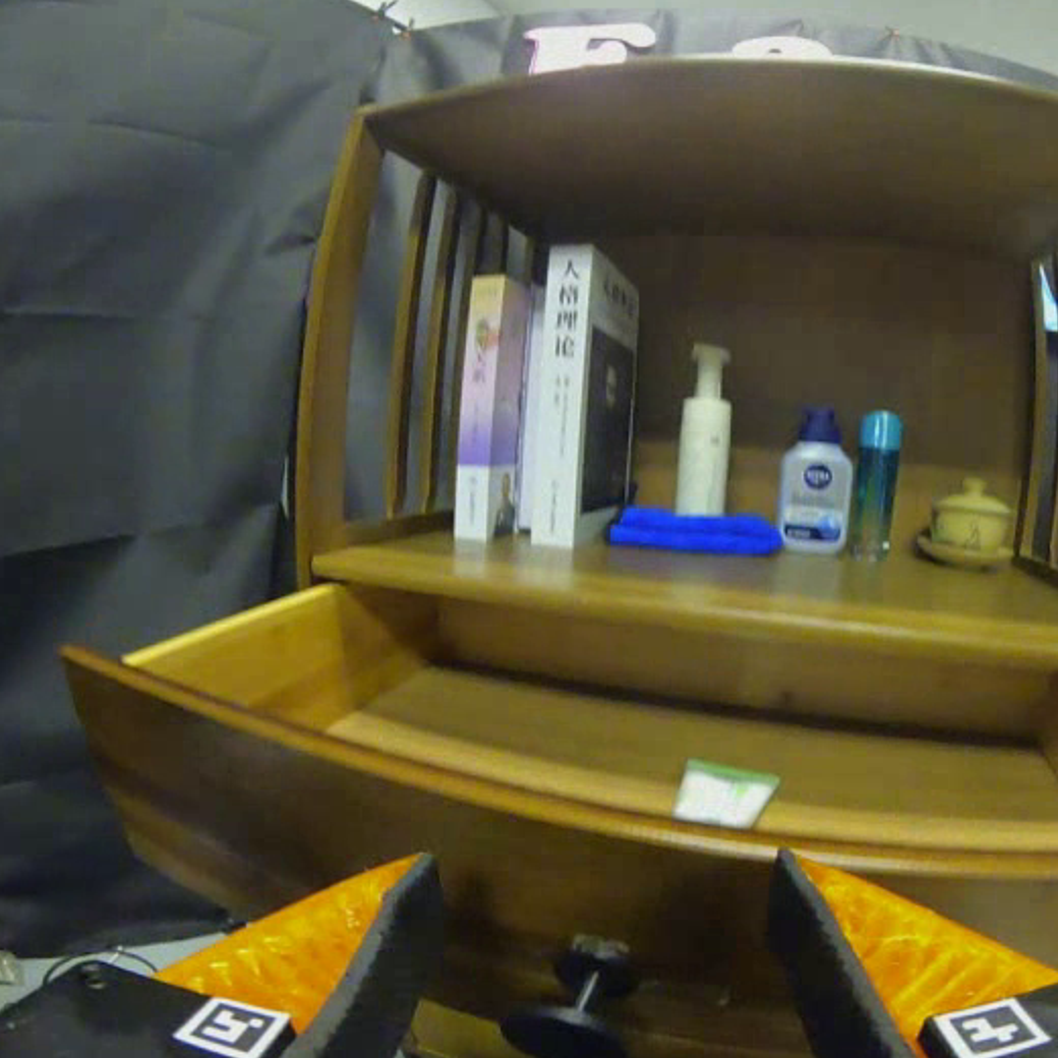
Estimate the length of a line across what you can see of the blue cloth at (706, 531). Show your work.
True span ≈ 13.4 cm
Edge pixels: (613, 526), (780, 536)
Span in pixels = √((780 - 613)² + (536 - 526)²) = 167 px
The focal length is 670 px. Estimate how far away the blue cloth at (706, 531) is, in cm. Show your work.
Depth = focal length · true span / span in pixels = 670 · 13.4 / 167 = 53.8 cm
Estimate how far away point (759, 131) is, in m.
0.366
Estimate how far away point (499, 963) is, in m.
0.187
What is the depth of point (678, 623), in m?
0.349
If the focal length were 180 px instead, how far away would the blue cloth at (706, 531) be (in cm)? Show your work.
Depth = focal length · true span / span in pixels = 180 · 13.4 / 167 = 14.4 cm
